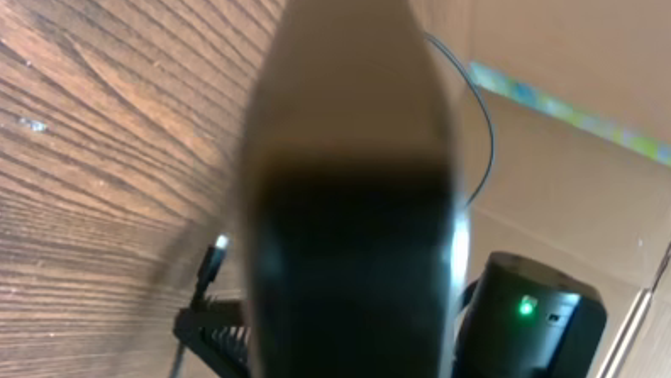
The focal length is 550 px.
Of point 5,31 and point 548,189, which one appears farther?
point 548,189

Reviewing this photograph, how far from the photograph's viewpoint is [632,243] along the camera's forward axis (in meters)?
0.918

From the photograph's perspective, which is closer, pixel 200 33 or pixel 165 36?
pixel 165 36

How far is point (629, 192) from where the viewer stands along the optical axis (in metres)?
0.935

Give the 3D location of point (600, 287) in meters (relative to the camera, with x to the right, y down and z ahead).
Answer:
(0.455, 0.168, 0.915)

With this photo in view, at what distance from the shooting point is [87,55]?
0.207 metres

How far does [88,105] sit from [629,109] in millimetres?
848

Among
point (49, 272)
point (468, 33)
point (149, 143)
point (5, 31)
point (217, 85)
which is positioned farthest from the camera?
point (468, 33)

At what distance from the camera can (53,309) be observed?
0.814 feet

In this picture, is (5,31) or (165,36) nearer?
(5,31)

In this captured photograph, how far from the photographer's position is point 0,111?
18.4cm

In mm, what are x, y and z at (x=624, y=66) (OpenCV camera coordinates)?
(401, -169, 757)

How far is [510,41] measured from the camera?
0.857 meters

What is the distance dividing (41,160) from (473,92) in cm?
89.9

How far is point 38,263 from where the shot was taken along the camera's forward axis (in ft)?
0.747

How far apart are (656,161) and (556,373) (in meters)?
0.797

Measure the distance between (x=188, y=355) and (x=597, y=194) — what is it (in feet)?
2.599

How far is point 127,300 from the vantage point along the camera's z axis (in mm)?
299

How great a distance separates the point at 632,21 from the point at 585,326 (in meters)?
0.514

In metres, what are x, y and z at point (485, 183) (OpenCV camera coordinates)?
(0.271, -0.008, 0.988)

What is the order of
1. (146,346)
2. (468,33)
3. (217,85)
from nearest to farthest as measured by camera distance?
(217,85) → (146,346) → (468,33)

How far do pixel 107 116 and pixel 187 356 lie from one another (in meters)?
0.234

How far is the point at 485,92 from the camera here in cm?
102.3
